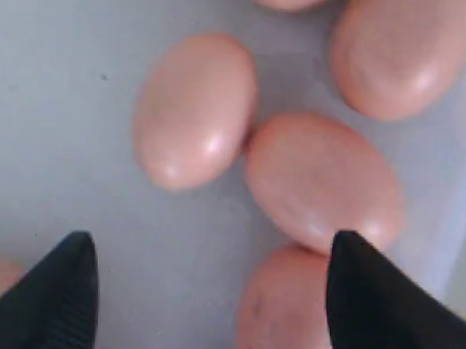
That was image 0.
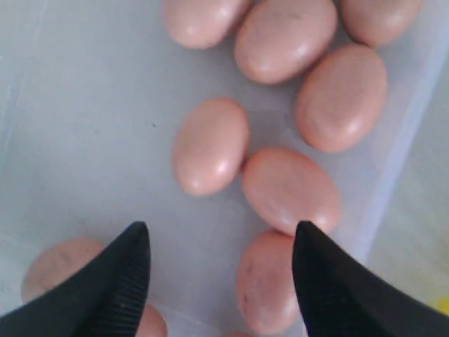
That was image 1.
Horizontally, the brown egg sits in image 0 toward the right.
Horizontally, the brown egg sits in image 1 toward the right.
